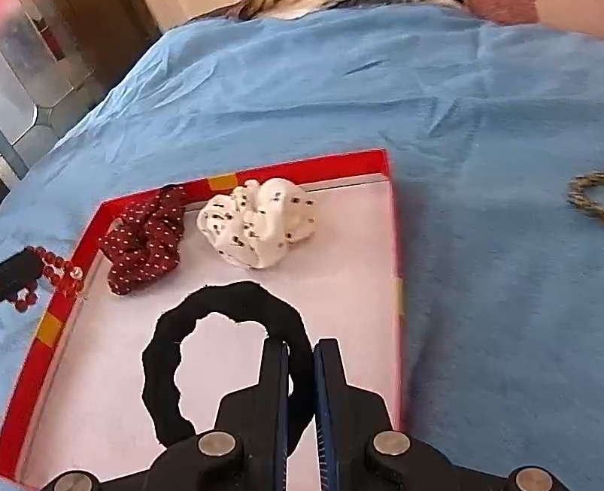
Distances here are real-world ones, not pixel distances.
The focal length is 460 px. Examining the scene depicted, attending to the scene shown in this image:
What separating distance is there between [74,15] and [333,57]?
31.38 inches

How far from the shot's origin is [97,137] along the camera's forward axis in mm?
602

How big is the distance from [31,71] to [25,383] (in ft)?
2.905

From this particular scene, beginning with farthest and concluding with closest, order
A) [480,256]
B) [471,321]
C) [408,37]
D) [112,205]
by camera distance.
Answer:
[408,37] → [112,205] → [480,256] → [471,321]

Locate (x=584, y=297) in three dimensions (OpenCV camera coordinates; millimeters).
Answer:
(167, 32, 235)

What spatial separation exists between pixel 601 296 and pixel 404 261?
0.130 m

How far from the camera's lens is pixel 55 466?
256 mm

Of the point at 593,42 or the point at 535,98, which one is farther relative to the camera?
the point at 593,42

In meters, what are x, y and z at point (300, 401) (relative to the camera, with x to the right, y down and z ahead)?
(0.000, 0.041, 0.117)

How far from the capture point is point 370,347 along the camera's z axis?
0.839 feet

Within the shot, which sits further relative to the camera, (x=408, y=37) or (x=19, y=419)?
(x=408, y=37)

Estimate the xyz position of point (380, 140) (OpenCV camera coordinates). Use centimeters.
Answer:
(6.9, -9.0, 39.0)

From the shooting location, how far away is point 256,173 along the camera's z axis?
366 millimetres

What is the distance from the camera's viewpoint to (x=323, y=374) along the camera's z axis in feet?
0.337

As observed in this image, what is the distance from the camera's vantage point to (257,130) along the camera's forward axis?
1.548 feet

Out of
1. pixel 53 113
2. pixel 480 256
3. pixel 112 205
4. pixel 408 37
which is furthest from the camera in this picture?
pixel 53 113

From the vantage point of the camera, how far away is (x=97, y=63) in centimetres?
102.1

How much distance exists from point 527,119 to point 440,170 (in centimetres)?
9.6

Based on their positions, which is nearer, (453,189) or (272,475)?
(272,475)

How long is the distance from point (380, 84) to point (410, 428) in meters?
0.355

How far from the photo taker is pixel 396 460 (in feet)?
0.247

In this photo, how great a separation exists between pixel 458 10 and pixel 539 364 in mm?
491

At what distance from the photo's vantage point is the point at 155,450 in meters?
0.246
